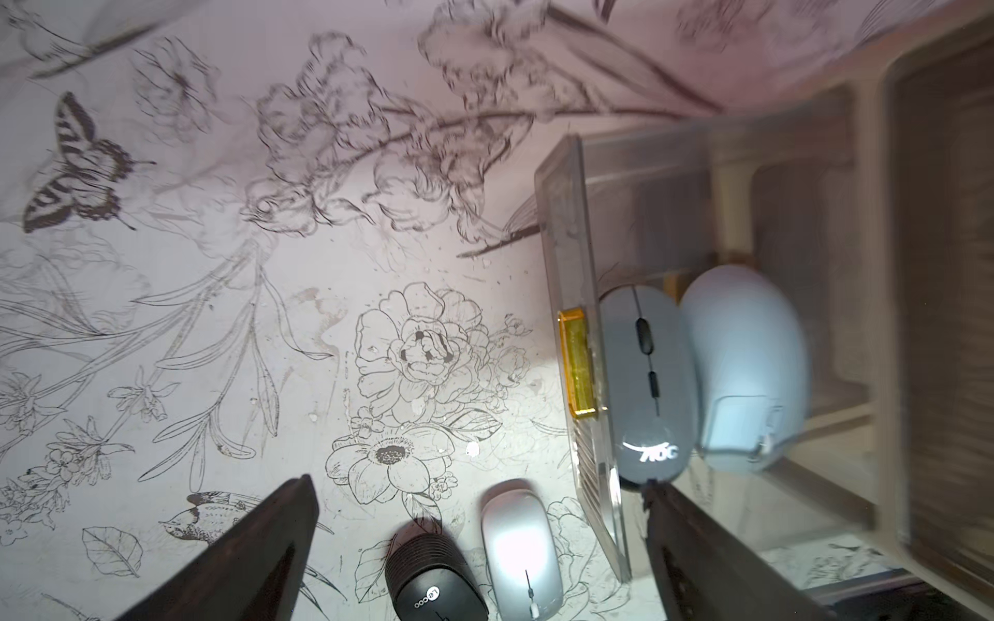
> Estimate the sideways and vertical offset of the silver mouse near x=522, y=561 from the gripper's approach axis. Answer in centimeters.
Move 3.3 centimeters to the right and 20.6 centimeters down.
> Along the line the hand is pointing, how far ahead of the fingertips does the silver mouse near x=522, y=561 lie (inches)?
About 3.8 inches along the axis.
